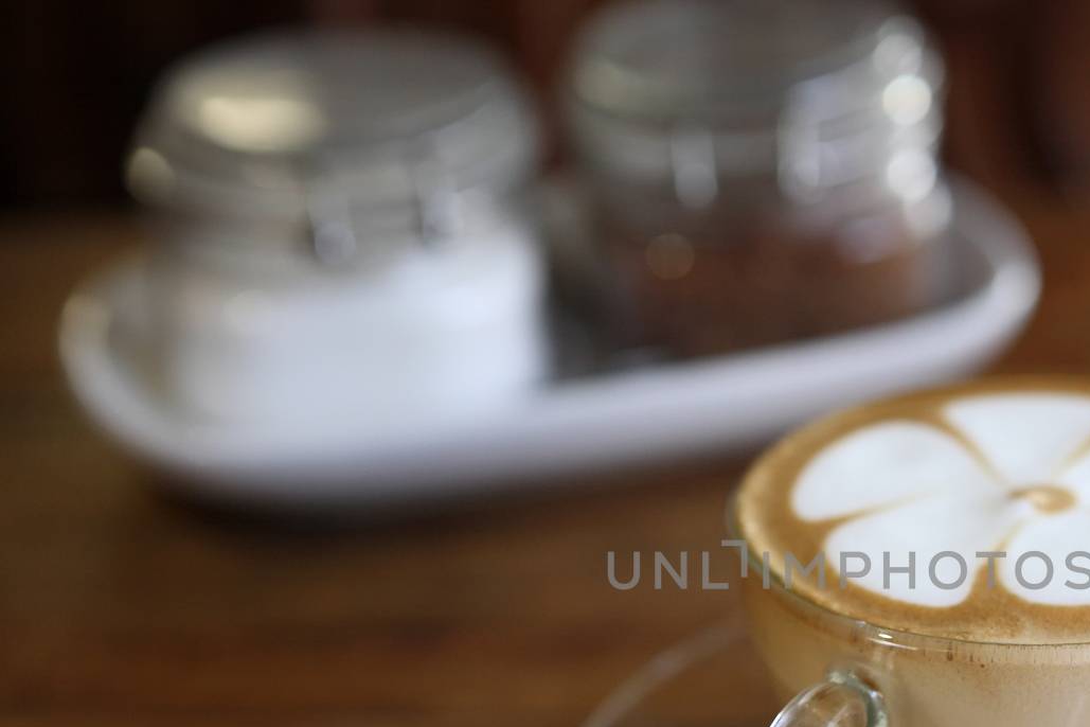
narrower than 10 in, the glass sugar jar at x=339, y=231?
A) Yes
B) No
A
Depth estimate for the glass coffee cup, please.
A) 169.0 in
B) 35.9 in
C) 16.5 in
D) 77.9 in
C
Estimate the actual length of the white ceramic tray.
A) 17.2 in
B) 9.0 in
B
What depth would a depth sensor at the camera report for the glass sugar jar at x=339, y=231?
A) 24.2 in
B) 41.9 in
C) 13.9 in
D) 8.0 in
A
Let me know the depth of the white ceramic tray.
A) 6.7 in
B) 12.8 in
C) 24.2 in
C
